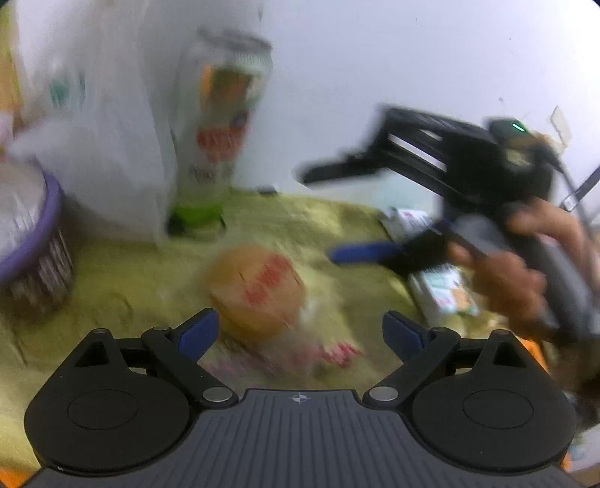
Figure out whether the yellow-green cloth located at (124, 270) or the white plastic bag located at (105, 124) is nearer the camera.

white plastic bag

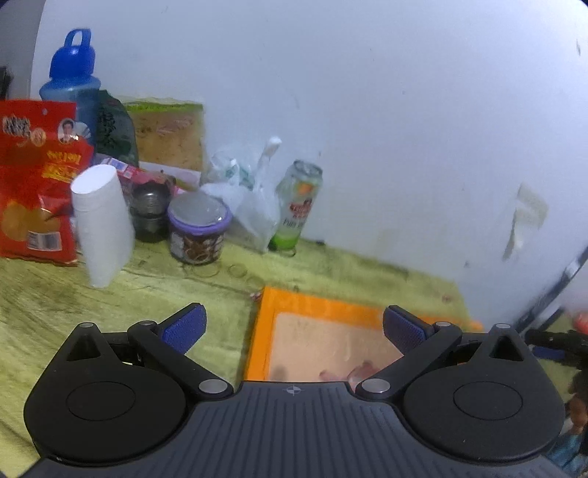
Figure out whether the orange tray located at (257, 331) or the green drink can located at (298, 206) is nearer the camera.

orange tray

